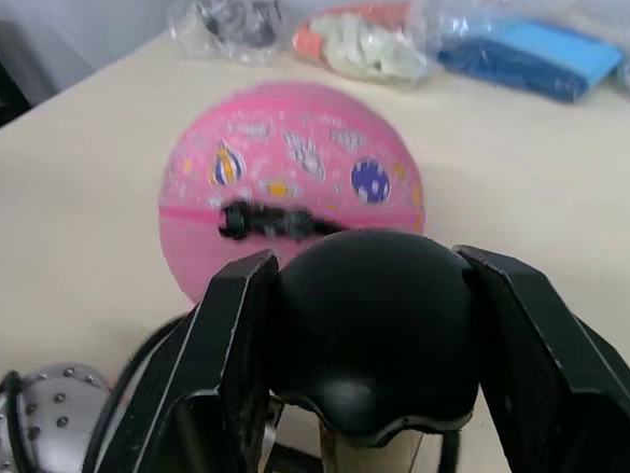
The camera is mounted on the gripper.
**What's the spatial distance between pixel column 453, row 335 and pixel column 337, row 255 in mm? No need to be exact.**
approx. 28 millimetres

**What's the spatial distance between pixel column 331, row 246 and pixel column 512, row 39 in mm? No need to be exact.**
approx. 530 millimetres

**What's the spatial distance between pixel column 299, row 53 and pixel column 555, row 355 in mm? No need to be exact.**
approx. 643 millimetres

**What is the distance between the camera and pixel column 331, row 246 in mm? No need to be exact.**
approx. 92 millimetres

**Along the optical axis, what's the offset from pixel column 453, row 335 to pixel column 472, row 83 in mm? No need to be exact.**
approx. 460 millimetres

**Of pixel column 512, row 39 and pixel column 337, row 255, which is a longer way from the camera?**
pixel column 512, row 39

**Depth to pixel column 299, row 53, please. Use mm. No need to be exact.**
approx. 629 millimetres

